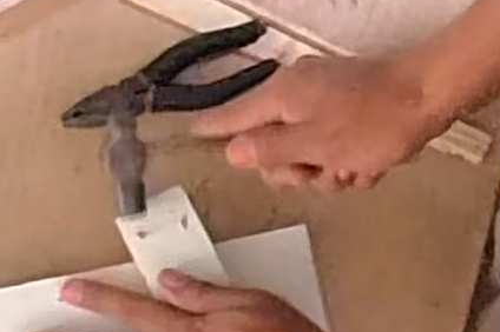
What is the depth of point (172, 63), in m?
0.621
